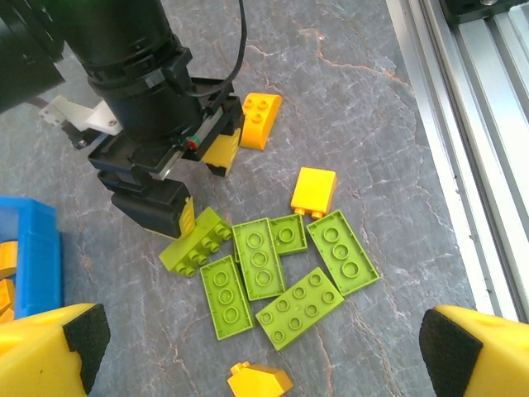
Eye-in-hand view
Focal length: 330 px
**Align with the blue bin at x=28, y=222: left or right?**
left

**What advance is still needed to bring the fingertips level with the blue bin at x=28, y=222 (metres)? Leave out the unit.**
0.207

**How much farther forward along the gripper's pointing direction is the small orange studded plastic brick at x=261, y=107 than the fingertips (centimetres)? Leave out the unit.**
26.4

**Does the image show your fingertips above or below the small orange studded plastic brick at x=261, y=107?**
below

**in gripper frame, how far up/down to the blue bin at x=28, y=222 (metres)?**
0.089 down

